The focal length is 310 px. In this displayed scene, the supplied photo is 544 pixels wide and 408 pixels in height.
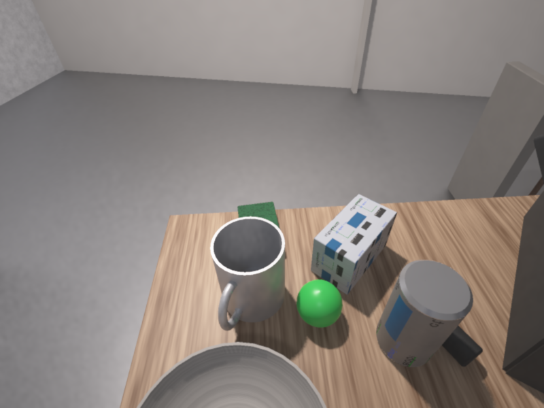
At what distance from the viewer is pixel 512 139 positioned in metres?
1.395

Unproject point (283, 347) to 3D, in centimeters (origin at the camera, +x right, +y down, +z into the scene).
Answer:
(1.4, 17.5, 38.0)

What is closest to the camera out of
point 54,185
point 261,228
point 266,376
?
point 266,376

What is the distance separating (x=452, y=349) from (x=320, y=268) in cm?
17.7

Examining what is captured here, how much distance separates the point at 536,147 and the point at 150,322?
1.397ft

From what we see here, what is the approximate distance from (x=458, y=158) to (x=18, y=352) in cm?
261.9

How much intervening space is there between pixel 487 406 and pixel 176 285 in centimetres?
39.4

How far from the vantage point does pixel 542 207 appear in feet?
1.491

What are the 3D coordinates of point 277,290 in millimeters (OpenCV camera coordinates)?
(6, 105, 380)

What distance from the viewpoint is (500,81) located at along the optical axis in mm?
1448

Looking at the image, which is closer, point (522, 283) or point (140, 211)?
point (522, 283)

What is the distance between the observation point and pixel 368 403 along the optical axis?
335 mm

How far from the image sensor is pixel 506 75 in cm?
140.6

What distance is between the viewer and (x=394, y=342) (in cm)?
34.0

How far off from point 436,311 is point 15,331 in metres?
1.684

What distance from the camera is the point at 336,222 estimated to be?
16.81 inches

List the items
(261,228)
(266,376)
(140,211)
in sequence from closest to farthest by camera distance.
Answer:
(266,376) < (261,228) < (140,211)

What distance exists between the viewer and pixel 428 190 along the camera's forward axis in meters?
1.912

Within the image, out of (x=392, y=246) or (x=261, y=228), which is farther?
(x=392, y=246)

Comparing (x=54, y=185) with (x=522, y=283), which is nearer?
(x=522, y=283)

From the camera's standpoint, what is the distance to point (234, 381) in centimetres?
34.0

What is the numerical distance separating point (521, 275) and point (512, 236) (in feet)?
0.314

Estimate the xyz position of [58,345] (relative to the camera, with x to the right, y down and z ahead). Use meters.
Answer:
(-0.874, 0.581, 1.283)
